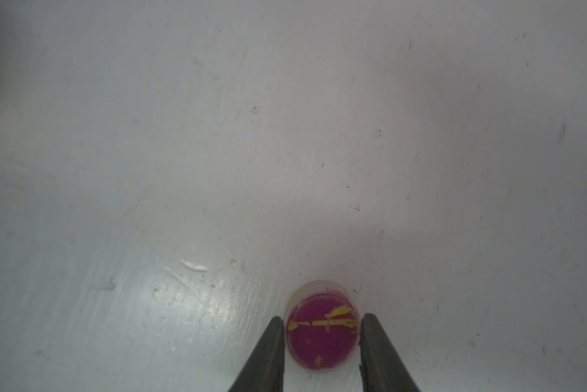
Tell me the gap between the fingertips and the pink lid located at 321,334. 1.3 centimeters
